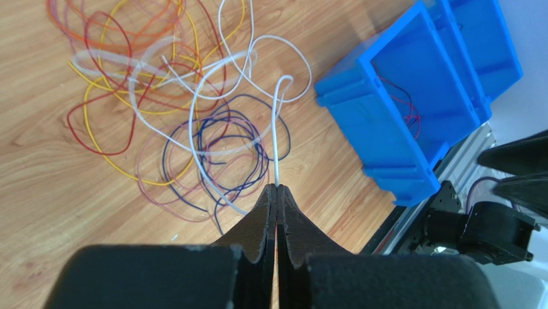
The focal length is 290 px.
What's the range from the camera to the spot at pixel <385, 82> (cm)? 49 cm.
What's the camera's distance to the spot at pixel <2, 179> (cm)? 26 cm.
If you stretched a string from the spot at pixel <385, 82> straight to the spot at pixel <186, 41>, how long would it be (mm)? 326 mm.
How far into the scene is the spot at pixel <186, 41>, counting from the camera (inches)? 13 in.
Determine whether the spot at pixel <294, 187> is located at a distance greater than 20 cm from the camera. Yes.
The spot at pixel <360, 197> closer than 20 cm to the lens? No.
